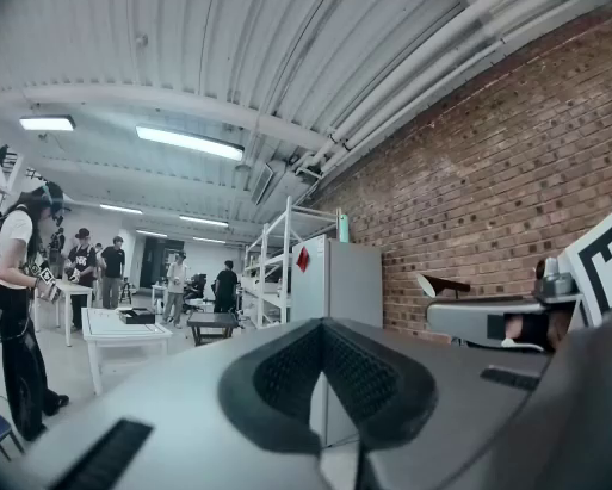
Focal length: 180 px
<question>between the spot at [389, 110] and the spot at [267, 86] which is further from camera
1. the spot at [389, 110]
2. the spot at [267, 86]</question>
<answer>2.</answer>
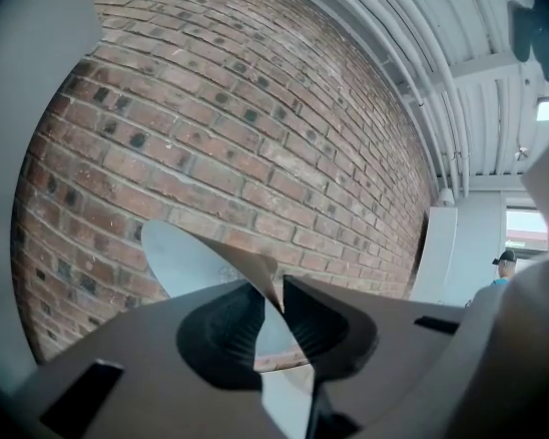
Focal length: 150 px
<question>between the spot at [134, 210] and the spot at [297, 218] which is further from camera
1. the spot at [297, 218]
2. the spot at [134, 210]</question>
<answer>1.</answer>
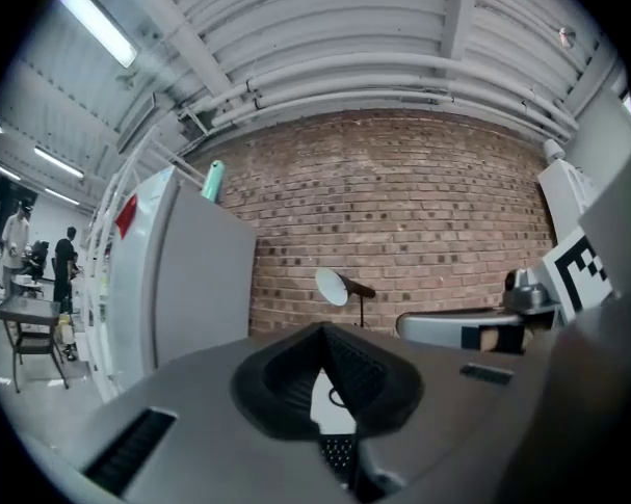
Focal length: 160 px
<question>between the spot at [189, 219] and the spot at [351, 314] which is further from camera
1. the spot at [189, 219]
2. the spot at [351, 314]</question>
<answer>2.</answer>
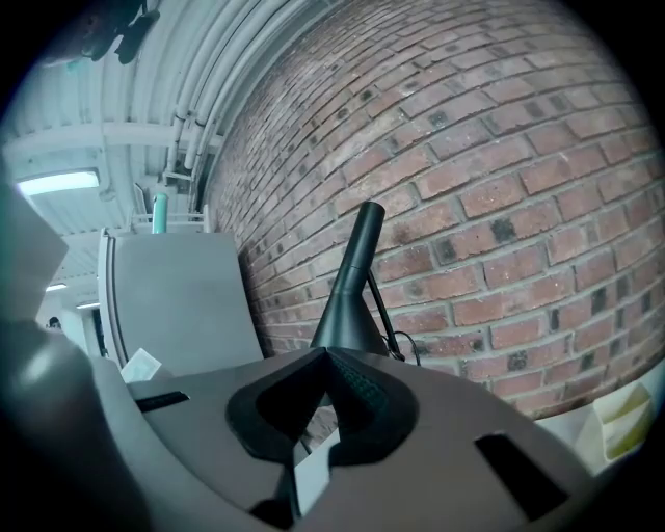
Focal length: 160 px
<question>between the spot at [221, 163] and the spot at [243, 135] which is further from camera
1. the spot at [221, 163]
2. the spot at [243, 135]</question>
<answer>1.</answer>
